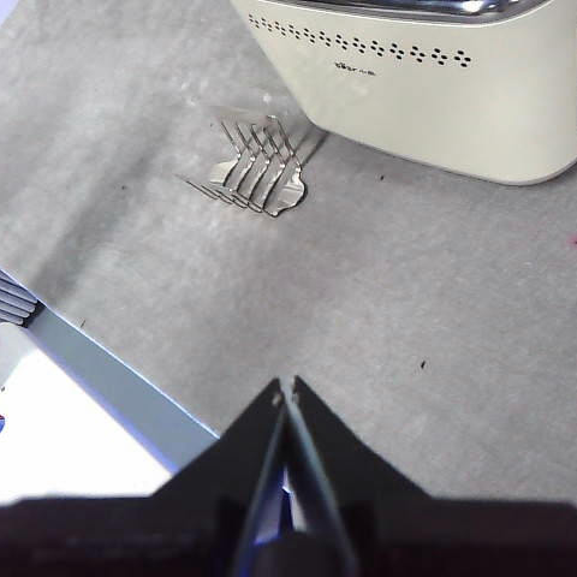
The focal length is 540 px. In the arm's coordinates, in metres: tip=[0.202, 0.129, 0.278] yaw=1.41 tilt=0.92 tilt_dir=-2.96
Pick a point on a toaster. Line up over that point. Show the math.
Toaster: pixel (458, 84)
Spot straight below the gripper: (452, 516)
Offset right in the picture ~ 0.049 m
Offset up in the picture ~ 0.218 m
Picture right, in the arm's axes = (cos(yaw), sin(yaw)) = (cos(1.41), sin(1.41)) = (0.160, 0.987)
Picture up, in the arm's axes = (-sin(yaw), cos(yaw)) = (-0.987, 0.160)
Move = offset right * picture right + offset up * picture up = 0.049 * (0.160, 0.987) + 0.218 * (-0.987, 0.160) = (-0.207, 0.083) m
Target = tip + move = (0.202, 0.129) + (-0.207, 0.083) = (-0.005, 0.212) m
Distance to move = sqrt((-0.207)**2 + 0.083**2) = 0.223 m
Lined up before moving (within 0.02 m)? 0.223 >= 0.02, so no
